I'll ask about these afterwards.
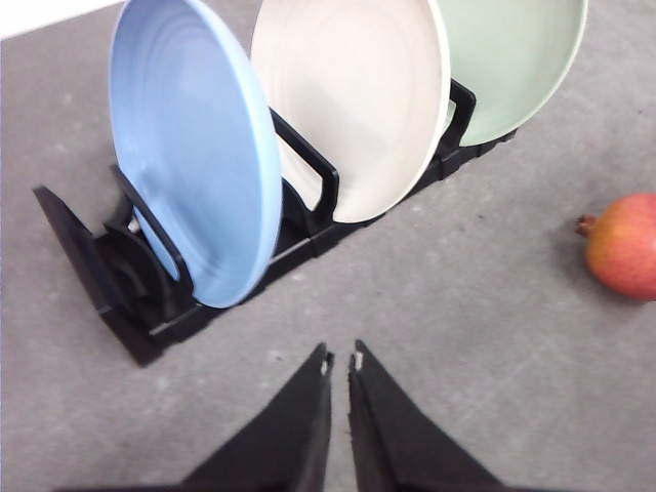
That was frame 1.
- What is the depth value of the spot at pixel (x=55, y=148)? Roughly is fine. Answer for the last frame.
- It's about 459 millimeters away.
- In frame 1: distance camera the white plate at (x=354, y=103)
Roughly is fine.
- Depth: 372 millimeters.
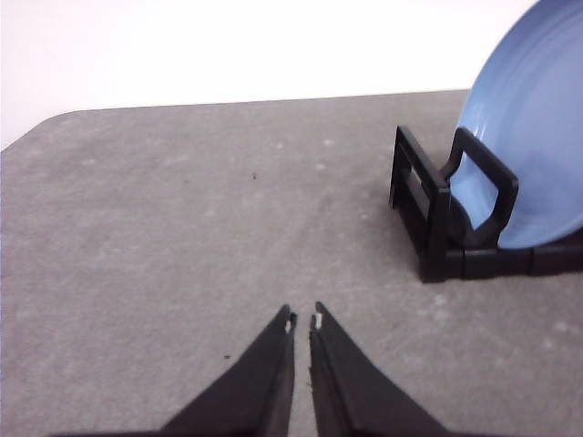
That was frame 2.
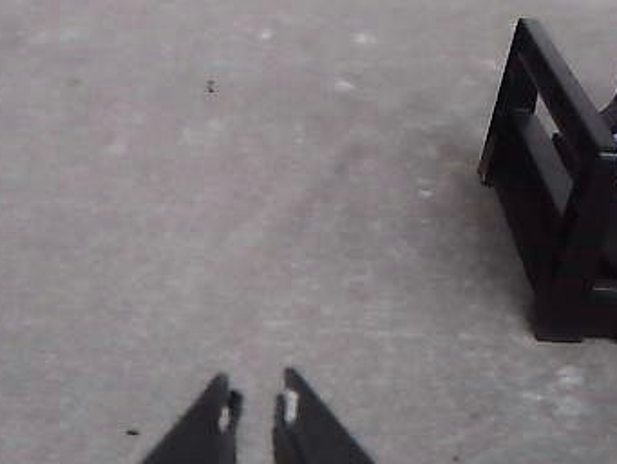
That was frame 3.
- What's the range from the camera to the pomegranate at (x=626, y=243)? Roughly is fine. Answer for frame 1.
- Around 333 millimeters.
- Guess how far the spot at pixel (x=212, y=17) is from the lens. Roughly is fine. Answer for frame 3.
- It's 553 millimeters away.
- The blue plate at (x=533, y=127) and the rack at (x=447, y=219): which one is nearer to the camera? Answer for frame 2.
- The closer one is the rack.
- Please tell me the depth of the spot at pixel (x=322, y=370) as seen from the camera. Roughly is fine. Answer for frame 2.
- Approximately 91 millimeters.
